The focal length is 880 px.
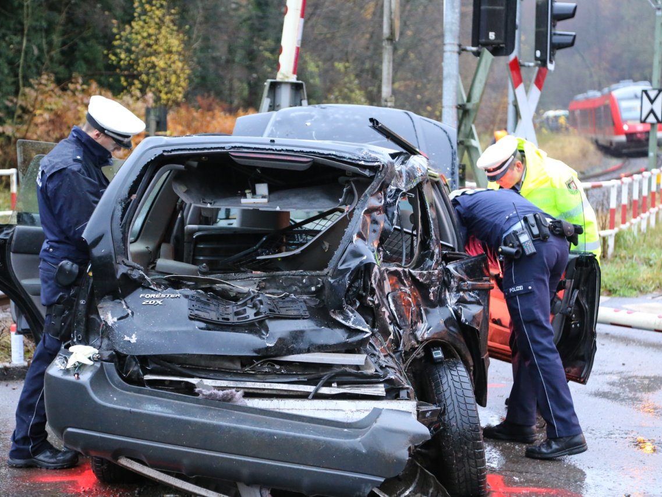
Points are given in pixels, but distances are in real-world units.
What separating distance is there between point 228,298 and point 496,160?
7.69 feet

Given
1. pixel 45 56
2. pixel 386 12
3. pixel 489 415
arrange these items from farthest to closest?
1. pixel 45 56
2. pixel 386 12
3. pixel 489 415

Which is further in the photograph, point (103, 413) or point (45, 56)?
point (45, 56)

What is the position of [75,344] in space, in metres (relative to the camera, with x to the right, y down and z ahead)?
(-1.16, 0.44, 4.00)

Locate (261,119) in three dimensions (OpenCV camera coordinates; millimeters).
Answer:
(-771, -1426, 9693)

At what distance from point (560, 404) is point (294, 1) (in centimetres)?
700

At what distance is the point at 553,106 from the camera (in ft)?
197

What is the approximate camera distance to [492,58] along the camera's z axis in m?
10.8

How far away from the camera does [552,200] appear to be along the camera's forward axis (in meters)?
5.87

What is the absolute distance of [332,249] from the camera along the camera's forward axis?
15.6ft

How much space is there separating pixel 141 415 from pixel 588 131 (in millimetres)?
39524

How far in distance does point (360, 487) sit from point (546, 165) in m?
3.18

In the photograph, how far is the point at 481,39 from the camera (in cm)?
937

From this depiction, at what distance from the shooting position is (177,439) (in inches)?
138

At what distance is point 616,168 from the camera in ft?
110

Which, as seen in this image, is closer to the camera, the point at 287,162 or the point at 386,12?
the point at 287,162

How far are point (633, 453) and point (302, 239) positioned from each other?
8.00 ft

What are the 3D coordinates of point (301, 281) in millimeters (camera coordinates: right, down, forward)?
(-142, 159, 4288)

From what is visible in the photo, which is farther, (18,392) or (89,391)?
(18,392)

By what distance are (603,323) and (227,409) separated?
6.22 metres

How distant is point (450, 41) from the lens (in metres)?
9.91

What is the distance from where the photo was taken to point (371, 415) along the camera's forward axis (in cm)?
360

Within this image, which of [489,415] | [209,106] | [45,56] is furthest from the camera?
[209,106]
